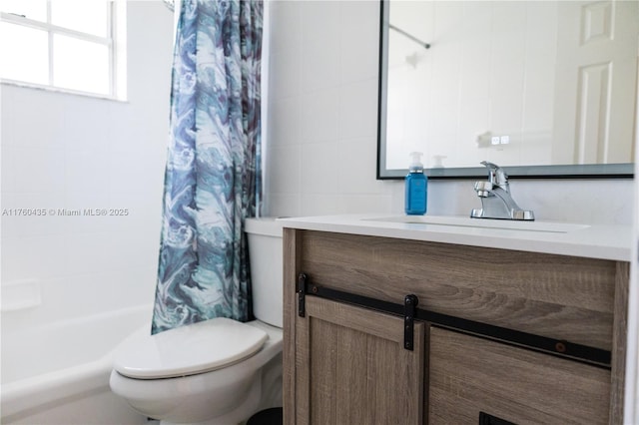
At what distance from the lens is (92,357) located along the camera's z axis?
5.94ft

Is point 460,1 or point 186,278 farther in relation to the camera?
point 186,278

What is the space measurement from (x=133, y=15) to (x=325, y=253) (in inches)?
68.9

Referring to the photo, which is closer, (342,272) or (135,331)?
(342,272)

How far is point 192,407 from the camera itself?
1.10 m

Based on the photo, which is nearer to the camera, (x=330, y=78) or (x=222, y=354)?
(x=222, y=354)

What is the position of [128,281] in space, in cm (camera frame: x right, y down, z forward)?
(-98, 36, 203)

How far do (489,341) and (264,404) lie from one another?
3.54 ft

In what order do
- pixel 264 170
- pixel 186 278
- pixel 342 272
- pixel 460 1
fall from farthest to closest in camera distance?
1. pixel 264 170
2. pixel 186 278
3. pixel 460 1
4. pixel 342 272

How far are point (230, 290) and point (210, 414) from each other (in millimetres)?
466

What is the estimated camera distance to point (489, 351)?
2.19 ft

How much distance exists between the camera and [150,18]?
201cm

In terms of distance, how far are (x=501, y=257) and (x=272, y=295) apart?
98 cm

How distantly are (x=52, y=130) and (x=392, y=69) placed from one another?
1503 mm

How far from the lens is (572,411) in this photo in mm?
583

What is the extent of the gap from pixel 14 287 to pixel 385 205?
160 cm

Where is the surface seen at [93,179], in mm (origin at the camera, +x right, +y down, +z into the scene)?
(-1077, -159, 1875)

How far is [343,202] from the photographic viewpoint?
1479 millimetres

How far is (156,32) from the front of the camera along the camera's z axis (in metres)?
2.03

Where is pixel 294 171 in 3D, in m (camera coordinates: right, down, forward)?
(-0.11, -0.18, 1.67)

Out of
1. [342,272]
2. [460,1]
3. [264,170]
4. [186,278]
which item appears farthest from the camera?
[264,170]

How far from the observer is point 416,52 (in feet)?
4.08

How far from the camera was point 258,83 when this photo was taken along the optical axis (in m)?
1.67
